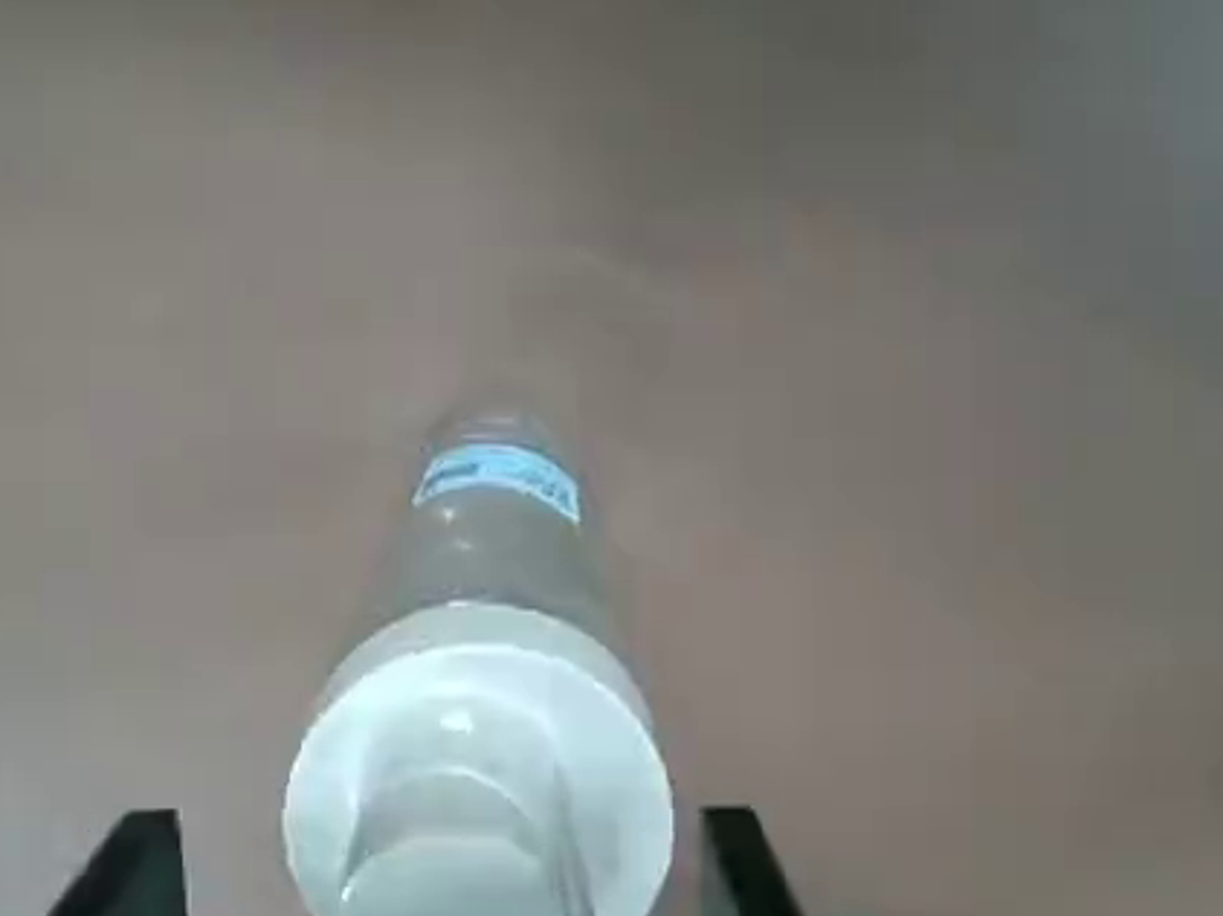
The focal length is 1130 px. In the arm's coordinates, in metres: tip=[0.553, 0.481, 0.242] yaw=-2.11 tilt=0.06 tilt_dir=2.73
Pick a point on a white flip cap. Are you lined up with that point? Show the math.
White flip cap: at (476, 862)
Where the gripper would land: (449, 835)
Gap right in the picture ≈ 0.005 m
Gap up in the picture ≈ 0.008 m (measured in the arm's xy plane; from this camera angle, the point appears below the landing spot)
Picture right, in the arm's axes = (cos(yaw), sin(yaw)) = (cos(-2.11), sin(-2.11)) = (-0.513, -0.858)
Picture up, in the arm's axes = (-sin(yaw), cos(yaw)) = (0.858, -0.513)
Move = gap right · picture right + gap up · picture up = 0.005 · (-0.513, -0.858) + 0.008 · (0.858, -0.513) = (0.004, -0.008) m
Goal = tip + move = (0.553, 0.481) + (0.004, -0.008) = (0.557, 0.473) m
Distance to move = √(0.004² + (-0.008)²) = 0.009 m
Lined up (within 0.02 m)? 0.009 < 0.02, so yes
